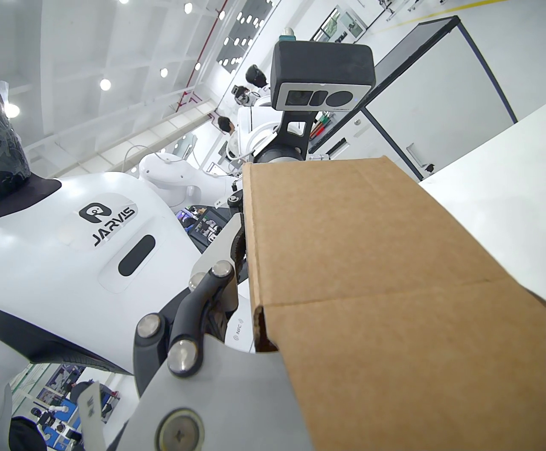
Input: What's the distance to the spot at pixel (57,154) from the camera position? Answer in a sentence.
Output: The spot at pixel (57,154) is at a depth of 3935 mm.
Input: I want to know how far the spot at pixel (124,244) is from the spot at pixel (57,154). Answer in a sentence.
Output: The estimated distance from the spot at pixel (57,154) to the spot at pixel (124,244) is 5513 mm.
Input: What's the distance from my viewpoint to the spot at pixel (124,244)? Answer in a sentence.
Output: Along the camera's viewing axis, the spot at pixel (124,244) is 280 mm out.
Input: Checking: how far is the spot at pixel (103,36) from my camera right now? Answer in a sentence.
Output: The distance from the camera to the spot at pixel (103,36) comes out to 3423 mm.
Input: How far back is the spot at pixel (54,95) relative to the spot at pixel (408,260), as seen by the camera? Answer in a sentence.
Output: The extra depth of the spot at pixel (54,95) over the spot at pixel (408,260) is 3220 mm.
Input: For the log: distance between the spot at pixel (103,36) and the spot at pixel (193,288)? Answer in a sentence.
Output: A straight line from the spot at pixel (103,36) to the spot at pixel (193,288) would be 5513 mm long.
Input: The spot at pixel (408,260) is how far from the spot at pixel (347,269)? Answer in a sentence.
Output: The 3D distance between the spot at pixel (347,269) and the spot at pixel (408,260) comes to 23 mm.
